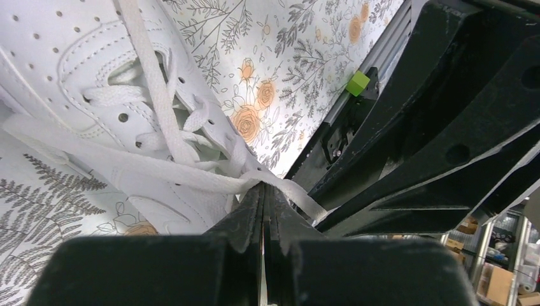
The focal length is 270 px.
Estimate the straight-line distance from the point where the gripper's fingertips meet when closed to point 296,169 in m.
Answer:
0.239

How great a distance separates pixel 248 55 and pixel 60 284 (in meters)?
0.260

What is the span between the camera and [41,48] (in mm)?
103

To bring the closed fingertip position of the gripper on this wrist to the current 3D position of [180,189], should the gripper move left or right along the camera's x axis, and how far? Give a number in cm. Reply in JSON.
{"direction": "left", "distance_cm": 4.2}

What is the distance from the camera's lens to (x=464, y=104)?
0.119m

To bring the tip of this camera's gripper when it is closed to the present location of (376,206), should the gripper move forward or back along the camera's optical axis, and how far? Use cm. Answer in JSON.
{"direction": "back", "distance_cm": 2.1}

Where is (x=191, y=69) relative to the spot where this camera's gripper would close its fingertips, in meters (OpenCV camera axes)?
(-0.042, -0.066, 0.002)

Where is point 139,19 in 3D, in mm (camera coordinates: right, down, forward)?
(-59, -61, 121)

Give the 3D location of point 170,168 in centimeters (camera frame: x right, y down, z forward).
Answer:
(-4.5, 0.6, 12.3)

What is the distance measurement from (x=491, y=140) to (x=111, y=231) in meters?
0.232

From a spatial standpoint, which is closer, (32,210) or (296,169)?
(32,210)

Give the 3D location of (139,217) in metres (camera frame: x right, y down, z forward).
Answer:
(-0.104, 0.049, 0.216)

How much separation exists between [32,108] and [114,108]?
3.6 centimetres

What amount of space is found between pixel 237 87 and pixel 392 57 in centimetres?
44.5

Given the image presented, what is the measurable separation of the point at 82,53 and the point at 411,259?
130 mm

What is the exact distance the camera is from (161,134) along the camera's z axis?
0.124 metres

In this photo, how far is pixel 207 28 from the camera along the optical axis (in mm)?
223

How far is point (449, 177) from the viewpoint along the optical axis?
0.134 m

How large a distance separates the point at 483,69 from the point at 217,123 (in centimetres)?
12.2

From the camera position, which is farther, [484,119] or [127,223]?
[127,223]

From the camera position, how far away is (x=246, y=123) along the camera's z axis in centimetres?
28.5

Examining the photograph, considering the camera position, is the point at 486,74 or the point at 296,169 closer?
the point at 486,74

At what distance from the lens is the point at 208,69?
233mm

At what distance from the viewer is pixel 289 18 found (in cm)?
29.7

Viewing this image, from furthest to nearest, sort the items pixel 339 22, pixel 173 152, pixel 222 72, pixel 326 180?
pixel 339 22
pixel 222 72
pixel 326 180
pixel 173 152

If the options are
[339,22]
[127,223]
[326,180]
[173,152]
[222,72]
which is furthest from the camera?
[339,22]

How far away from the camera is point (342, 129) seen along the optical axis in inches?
17.50
